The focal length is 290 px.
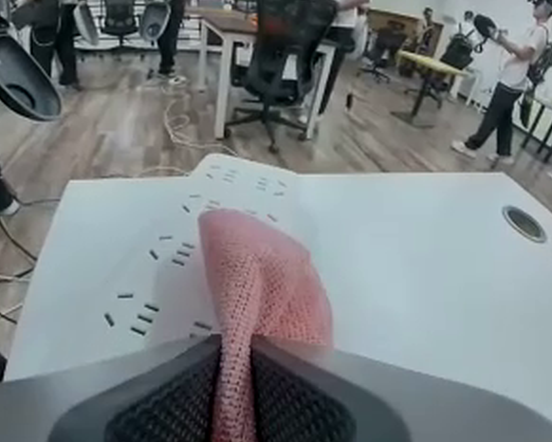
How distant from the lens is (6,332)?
2.388ft

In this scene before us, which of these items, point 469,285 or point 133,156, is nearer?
point 469,285

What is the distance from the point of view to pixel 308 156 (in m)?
2.016

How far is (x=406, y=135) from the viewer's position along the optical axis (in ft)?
9.108

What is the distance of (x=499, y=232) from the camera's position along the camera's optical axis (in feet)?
0.936

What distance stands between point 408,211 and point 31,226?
1.487m

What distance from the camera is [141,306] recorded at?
13.4 cm

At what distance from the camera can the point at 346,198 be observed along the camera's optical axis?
0.278 m

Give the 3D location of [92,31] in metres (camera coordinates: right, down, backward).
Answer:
(-1.853, -1.927, -2.230)

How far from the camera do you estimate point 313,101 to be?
2045 mm

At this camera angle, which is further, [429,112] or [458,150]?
[429,112]

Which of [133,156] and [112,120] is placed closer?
[133,156]

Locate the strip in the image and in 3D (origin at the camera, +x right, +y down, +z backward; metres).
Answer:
[152, 255], at (-0.071, 0.021, -0.158)

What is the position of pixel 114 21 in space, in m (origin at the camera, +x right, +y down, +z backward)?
(-2.272, -2.848, -3.193)

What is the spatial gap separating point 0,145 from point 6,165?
1.196ft

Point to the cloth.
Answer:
(251, 296)

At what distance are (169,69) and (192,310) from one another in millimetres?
3681

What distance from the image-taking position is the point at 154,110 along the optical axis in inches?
86.52

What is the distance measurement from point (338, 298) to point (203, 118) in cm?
230.0
